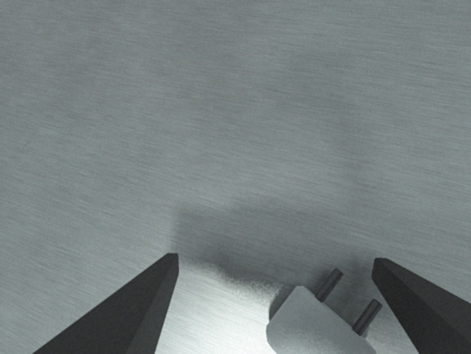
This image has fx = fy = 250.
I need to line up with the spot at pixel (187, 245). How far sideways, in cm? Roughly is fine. left 4 cm
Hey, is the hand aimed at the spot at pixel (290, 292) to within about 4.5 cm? yes
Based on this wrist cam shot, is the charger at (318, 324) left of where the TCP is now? no
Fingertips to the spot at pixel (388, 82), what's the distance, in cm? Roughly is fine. 12 cm
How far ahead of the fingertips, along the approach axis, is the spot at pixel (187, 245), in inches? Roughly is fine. 1 in
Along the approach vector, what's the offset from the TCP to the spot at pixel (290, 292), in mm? 6 mm
